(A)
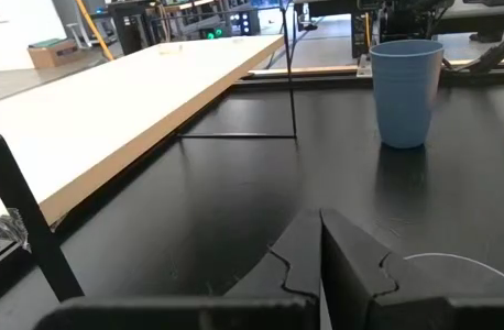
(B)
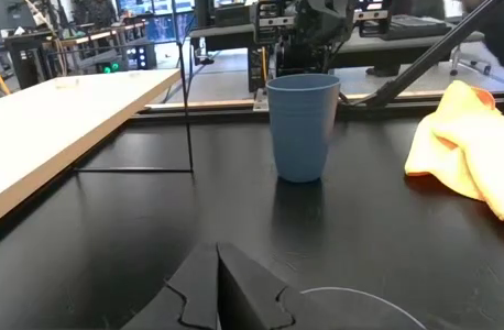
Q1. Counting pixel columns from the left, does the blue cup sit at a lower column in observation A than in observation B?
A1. no

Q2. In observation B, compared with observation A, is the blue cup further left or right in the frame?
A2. left

